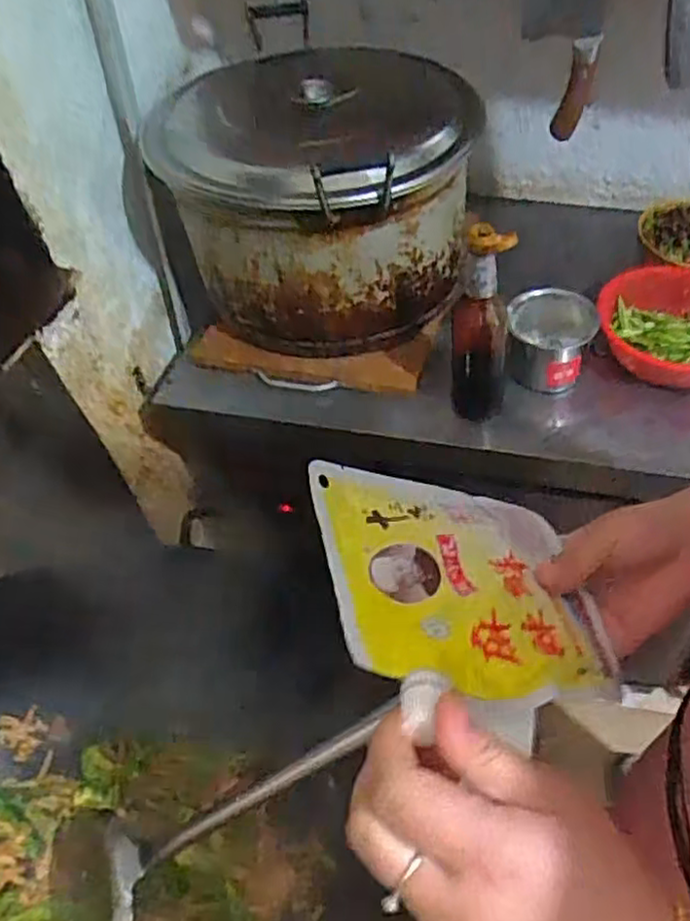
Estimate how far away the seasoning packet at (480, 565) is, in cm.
36.3
